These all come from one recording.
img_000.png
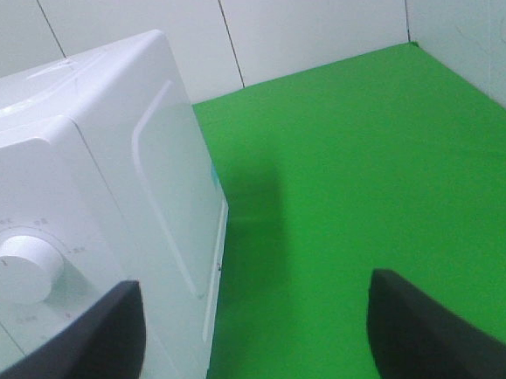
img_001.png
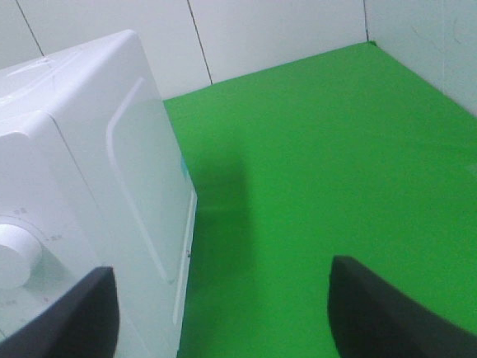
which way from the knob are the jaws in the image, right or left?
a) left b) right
b) right
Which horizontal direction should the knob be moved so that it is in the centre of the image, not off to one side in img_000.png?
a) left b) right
b) right
